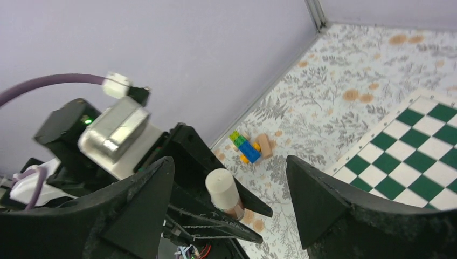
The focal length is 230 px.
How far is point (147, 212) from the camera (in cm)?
10.4
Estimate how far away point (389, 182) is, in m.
0.440
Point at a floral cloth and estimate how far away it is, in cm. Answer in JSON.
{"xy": [367, 64], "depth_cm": 62.3}
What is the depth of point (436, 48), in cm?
54.0
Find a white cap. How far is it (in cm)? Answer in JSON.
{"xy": [219, 182], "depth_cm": 19.2}
